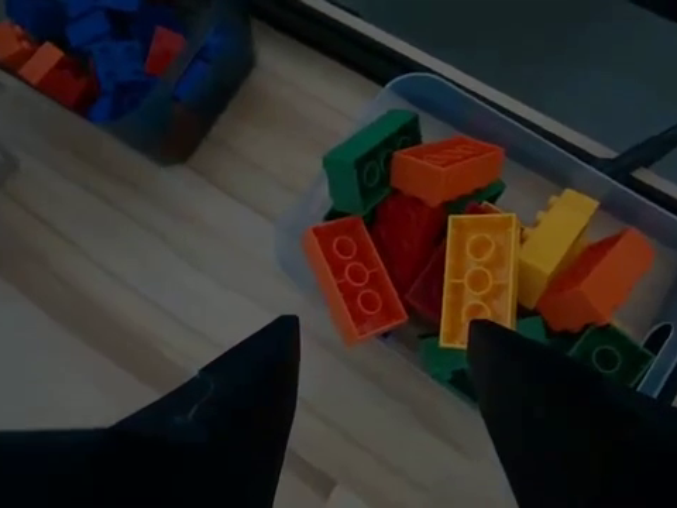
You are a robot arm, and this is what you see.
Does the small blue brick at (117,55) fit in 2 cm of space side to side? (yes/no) no
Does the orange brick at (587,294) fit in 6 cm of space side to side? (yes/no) yes
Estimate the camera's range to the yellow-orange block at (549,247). 23 cm
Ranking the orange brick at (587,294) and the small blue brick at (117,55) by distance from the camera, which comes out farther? the small blue brick
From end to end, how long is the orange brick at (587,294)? 7 cm
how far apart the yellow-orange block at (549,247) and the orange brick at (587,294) 3 cm
